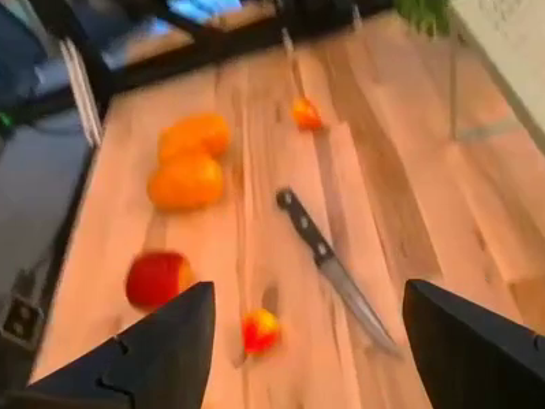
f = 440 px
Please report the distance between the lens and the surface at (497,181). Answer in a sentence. The range from the camera to the surface at (497,181) is 16.4 inches.
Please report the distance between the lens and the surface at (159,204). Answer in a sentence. The range from the camera to the surface at (159,204) is 20.1 inches.
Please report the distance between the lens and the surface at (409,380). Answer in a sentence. The range from the camera to the surface at (409,380) is 12.8 inches.
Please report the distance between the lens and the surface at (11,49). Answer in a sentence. The range from the camera to the surface at (11,49) is 117.7 inches.
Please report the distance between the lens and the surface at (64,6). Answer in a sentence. The range from the camera to the surface at (64,6) is 25.1 inches.
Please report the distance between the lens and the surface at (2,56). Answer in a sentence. The range from the camera to the surface at (2,56) is 115.0 inches.
